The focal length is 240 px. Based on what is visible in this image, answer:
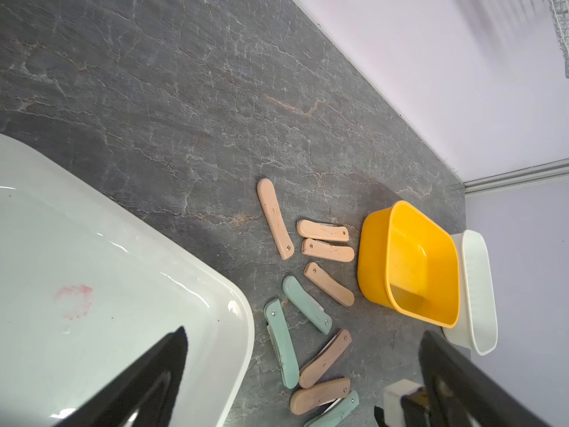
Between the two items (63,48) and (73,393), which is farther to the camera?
(63,48)

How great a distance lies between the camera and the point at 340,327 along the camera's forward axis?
0.35 metres

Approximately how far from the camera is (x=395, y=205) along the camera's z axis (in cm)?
36.9

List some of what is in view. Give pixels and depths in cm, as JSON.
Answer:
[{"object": "shallow white plastic tray", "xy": [99, 240], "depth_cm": 21.2}]

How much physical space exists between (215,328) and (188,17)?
0.33m

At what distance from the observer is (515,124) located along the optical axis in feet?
1.79

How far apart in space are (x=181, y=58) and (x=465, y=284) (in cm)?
60.9

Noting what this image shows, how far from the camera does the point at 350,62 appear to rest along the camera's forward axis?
47.1 cm

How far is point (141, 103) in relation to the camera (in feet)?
0.81

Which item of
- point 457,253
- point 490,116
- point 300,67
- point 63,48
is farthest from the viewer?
point 490,116

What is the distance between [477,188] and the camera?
29.53 inches

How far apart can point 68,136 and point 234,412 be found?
293 millimetres

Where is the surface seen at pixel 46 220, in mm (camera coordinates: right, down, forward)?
(-187, 5, 197)

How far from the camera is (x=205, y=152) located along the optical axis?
277 millimetres

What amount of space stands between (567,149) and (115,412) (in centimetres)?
94.4

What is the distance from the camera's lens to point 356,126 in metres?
0.45

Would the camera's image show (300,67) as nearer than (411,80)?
Yes

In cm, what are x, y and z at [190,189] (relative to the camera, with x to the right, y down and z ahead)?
(-10.0, -2.4, 26.2)
